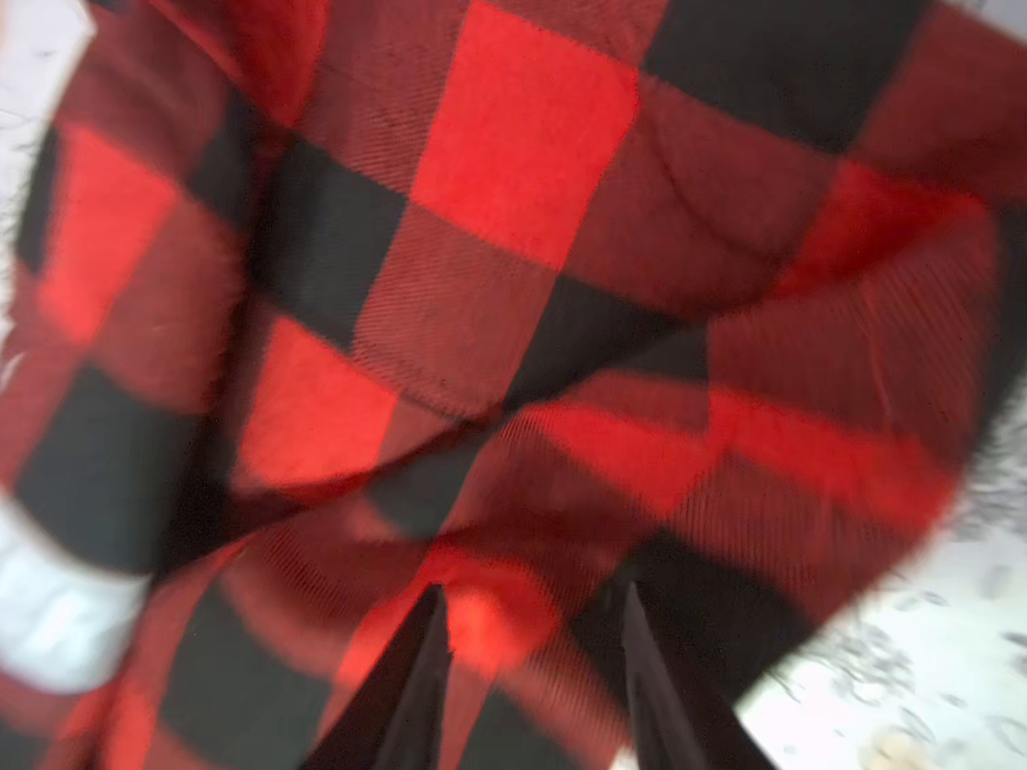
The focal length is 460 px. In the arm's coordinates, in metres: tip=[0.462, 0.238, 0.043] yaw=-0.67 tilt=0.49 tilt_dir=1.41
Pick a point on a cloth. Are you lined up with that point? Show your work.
Cloth: pixel (537, 281)
Where the gripper would land: (556, 557)
Error right in the image ≈ -0.004 m
Error up in the image ≈ 0.066 m
Image right, in the arm's axes = (cos(yaw), sin(yaw)) = (cos(-0.67), sin(-0.67)) = (0.784, -0.621)
Image up, in the arm's axes = (-sin(yaw), cos(yaw)) = (0.621, 0.784)
Move = error right · image right + error up · image up = -0.004 · (0.784, -0.621) + 0.066 · (0.621, 0.784) = (0.038, 0.054) m
Target = tip + move = (0.462, 0.238) + (0.038, 0.054) = (0.500, 0.292) m
Length of the move = √(0.038² + 0.054²) = 0.066 m
Lined up (within 0.02 m)? 0.066 ≥ 0.02, so no
